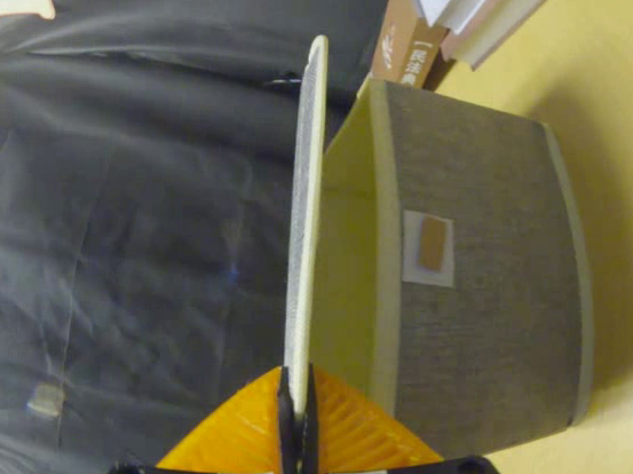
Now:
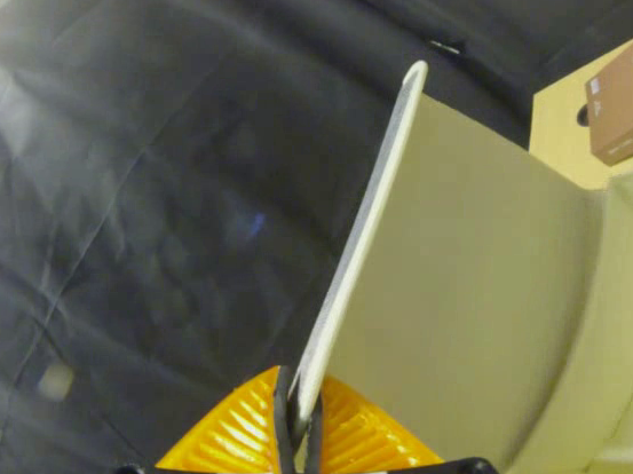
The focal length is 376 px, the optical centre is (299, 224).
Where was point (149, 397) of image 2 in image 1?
[153, 429]
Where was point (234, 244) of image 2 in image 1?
[164, 301]
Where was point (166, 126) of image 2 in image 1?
[87, 230]
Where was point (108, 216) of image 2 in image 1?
[73, 309]
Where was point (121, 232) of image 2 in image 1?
[86, 317]
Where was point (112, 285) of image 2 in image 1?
[95, 354]
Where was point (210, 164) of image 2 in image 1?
[126, 248]
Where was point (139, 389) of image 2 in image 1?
[143, 425]
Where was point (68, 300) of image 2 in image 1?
[70, 374]
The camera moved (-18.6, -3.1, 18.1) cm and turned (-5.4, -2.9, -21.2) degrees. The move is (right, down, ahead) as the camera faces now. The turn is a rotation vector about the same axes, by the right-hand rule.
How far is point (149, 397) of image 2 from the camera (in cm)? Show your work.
Same point in image 1: (153, 429)
Lens distortion: too large to triangulate
Depth ≈ 54.0 cm
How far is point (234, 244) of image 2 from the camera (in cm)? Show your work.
Same point in image 1: (164, 301)
Lens distortion: too large to triangulate
Depth ≈ 62.2 cm
